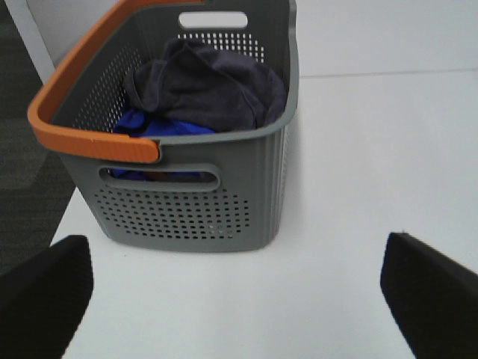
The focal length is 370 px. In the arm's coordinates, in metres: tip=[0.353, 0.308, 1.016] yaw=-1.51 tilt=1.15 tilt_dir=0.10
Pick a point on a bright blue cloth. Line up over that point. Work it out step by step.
Bright blue cloth: at (150, 129)
Going straight down, the gripper lands: below the image
Error right in the image ~ -0.136 m
Error up in the image ~ 0.348 m
Image right, in the arm's axes = (cos(yaw), sin(yaw)) = (cos(-1.51), sin(-1.51)) = (0.061, -0.998)
Image up, in the arm's axes = (-sin(yaw), cos(yaw)) = (0.998, 0.061)
Move = error right * image right + error up * image up = -0.136 * (0.061, -0.998) + 0.348 * (0.998, 0.061) = (0.339, 0.157) m
New position = tip + move = (0.353, 0.308) + (0.339, 0.157) = (0.692, 0.465) m
Distance to move = sqrt(0.339**2 + 0.157**2) = 0.374 m
Lined up before the move (within 0.02 m)? 0.374 >= 0.02, so no
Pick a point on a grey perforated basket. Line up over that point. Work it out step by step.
Grey perforated basket: at (195, 203)
Going straight down, the gripper lands: below the image
Error right in the image ~ -0.053 m
Error up in the image ~ 0.179 m
Image right, in the arm's axes = (cos(yaw), sin(yaw)) = (cos(-1.51), sin(-1.51)) = (0.061, -0.998)
Image up, in the arm's axes = (-sin(yaw), cos(yaw)) = (0.998, 0.061)
Move = error right * image right + error up * image up = -0.053 * (0.061, -0.998) + 0.179 * (0.998, 0.061) = (0.175, 0.064) m
New position = tip + move = (0.353, 0.308) + (0.175, 0.064) = (0.528, 0.372) m
Distance to move = sqrt(0.175**2 + 0.064**2) = 0.186 m
Lined up before the move (within 0.02 m)? 0.186 >= 0.02, so no
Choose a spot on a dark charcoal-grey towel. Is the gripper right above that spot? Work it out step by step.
Dark charcoal-grey towel: at (205, 85)
Going straight down, the gripper lands: below the image
Error right in the image ~ -0.054 m
Error up in the image ~ 0.391 m
Image right, in the arm's axes = (cos(yaw), sin(yaw)) = (cos(-1.51), sin(-1.51)) = (0.061, -0.998)
Image up, in the arm's axes = (-sin(yaw), cos(yaw)) = (0.998, 0.061)
Move = error right * image right + error up * image up = -0.054 * (0.061, -0.998) + 0.391 * (0.998, 0.061) = (0.387, 0.078) m
New position = tip + move = (0.353, 0.308) + (0.387, 0.078) = (0.740, 0.386) m
Distance to move = sqrt(0.387**2 + 0.078**2) = 0.395 m
Lined up (within 0.02 m)? 0.395 >= 0.02, so no
